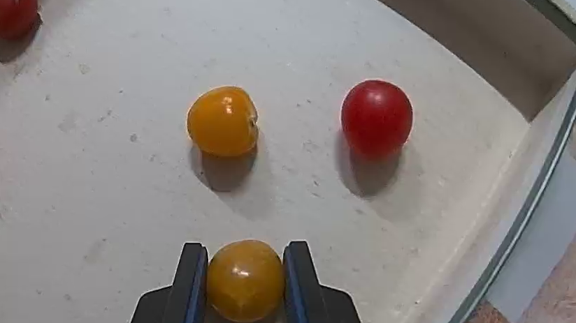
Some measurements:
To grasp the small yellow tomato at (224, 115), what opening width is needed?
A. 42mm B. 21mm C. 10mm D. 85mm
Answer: B
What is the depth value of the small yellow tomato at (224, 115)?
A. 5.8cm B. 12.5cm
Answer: B
